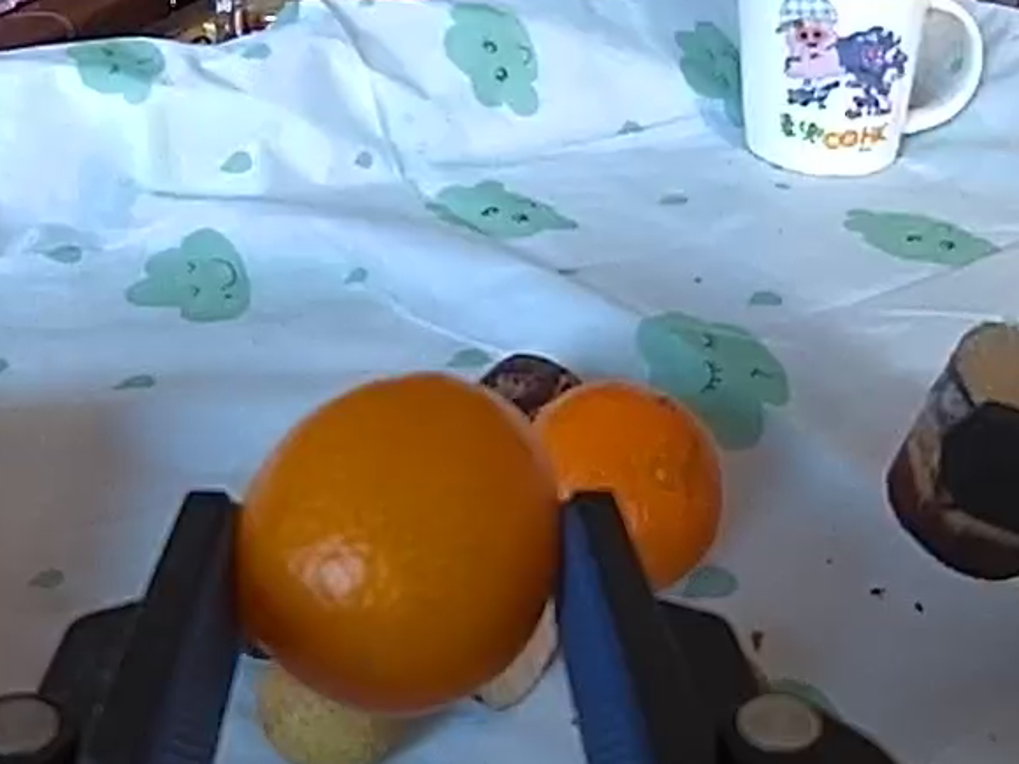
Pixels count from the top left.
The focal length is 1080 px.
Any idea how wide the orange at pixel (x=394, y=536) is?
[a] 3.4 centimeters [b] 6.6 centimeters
[a]

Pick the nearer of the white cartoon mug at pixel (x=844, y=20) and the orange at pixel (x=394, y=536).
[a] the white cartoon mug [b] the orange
[b]

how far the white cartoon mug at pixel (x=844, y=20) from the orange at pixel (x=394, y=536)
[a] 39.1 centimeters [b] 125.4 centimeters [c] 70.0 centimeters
[a]

